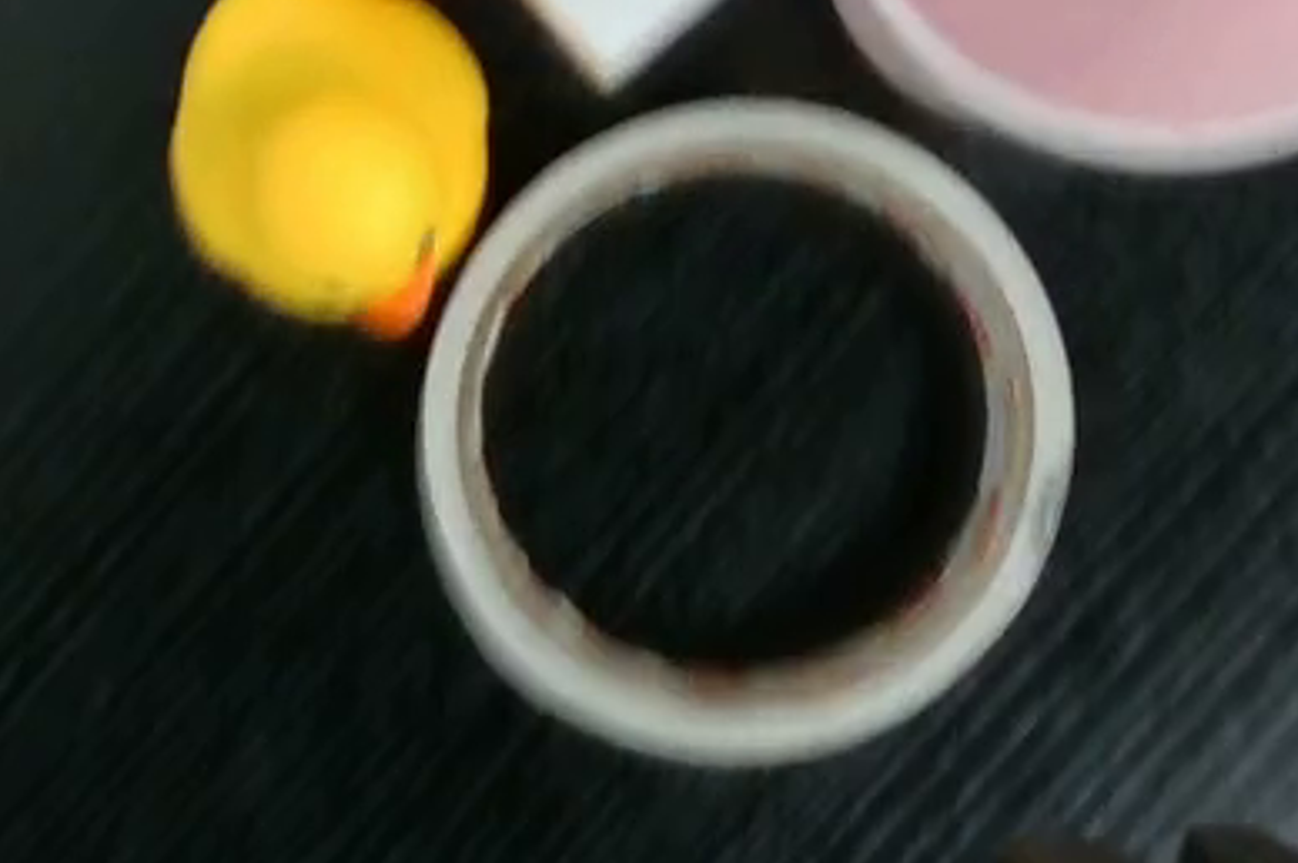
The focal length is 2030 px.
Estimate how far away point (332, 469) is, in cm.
32.2
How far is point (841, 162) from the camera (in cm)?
30.5
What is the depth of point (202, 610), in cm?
32.4
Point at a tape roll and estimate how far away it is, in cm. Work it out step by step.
Position in the image: (811, 707)
Opposite edges: (746, 102), (746, 764)
Size in pixels = 764 − 102 = 662 px
Actual size ≈ 10.0 cm
Depth = focal length × actual size ÷ size in pixels = 2030 × 10.0 ÷ 662 = 30.7 cm
